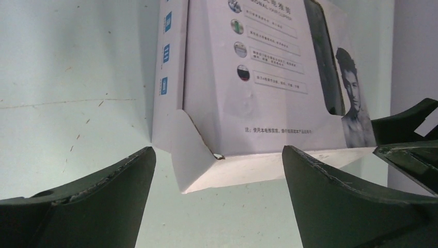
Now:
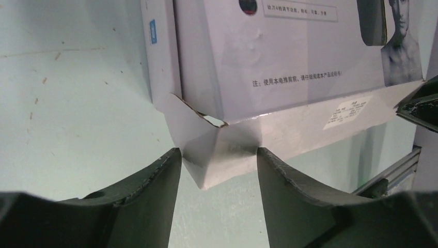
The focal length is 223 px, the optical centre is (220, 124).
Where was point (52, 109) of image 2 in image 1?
[88, 144]
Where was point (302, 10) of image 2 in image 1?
[282, 82]
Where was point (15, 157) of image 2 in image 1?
[51, 182]
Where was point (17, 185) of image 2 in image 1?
hidden
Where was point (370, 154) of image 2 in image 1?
hidden
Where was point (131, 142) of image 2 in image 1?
hidden
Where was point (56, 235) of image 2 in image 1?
on the gripper
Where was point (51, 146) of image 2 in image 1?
[81, 175]
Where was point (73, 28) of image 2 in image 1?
[115, 84]
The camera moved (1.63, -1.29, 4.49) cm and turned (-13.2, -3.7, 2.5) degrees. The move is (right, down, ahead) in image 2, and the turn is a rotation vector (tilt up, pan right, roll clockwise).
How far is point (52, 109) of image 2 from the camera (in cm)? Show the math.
Match in image 1: (88, 144)
Lens distortion: small
With the camera's turn undone = (88, 144) rotated by (13.2, 3.7, -2.5) degrees = (106, 98)
Disparity in x = 106 - 52 = 54 px
Pixels from centre = 106 - 220 = -114 px
Depth = (focal length * move right - pixels from centre * move ahead) / disparity = (223 * 1.63 - (-114) * 4.49) / 54 = (363.49 - (-511.86)) / 54 = 875.35 / 54 = 16.2 cm
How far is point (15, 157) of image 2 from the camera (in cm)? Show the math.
Match in image 1: (51, 182)
Lens distortion: small
With the camera's turn undone = (51, 182) rotated by (13.2, 3.7, -2.5) degrees = (79, 134)
Disparity in x = 79 - 15 = 64 px
Pixels from centre = 79 - 220 = -141 px
Depth = (focal length * move right - pixels from centre * move ahead) / disparity = (223 * 1.63 - (-141) * 4.49) / 64 = (363.49 - (-633.09)) / 64 = 996.58 / 64 = 15.6 cm
